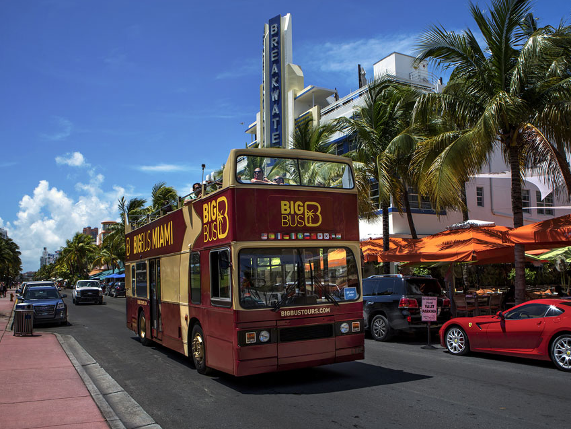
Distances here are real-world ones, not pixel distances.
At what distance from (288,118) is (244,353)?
1197 inches

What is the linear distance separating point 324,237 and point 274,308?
4.97 ft

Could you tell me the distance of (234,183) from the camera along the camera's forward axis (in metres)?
8.06

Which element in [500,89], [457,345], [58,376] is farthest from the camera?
[500,89]

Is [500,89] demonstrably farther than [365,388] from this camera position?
Yes

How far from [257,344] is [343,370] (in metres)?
2.58

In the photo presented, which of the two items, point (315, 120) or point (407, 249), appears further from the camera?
point (315, 120)

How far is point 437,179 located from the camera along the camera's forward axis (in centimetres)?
1459

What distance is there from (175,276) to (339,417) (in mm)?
5333

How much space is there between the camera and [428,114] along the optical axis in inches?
631

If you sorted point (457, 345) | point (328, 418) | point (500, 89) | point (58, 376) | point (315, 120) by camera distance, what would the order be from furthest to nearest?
point (315, 120) → point (500, 89) → point (457, 345) → point (58, 376) → point (328, 418)

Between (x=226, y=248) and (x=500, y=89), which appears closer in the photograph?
(x=226, y=248)

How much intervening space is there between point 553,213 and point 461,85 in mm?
21790

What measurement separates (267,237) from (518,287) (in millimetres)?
9029

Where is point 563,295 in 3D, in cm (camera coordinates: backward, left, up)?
(-1906, -1066, -310)

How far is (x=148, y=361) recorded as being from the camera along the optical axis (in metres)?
11.1

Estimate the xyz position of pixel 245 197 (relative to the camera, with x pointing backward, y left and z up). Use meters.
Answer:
(-8.07, 0.64, 0.27)

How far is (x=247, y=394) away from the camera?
7.78 meters

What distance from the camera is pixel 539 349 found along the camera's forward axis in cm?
961

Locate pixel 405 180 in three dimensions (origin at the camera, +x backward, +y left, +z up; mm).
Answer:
(-20122, -4818, 1378)

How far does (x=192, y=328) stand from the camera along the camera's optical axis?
9.69m

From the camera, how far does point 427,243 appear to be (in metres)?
15.8

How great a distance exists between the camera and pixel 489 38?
13643 mm
